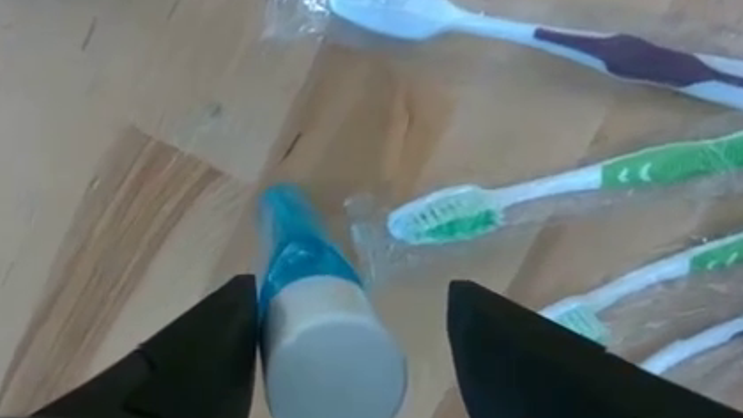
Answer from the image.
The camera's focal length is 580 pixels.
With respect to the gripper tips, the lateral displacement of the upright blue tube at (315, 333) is 0.3 in to the left.
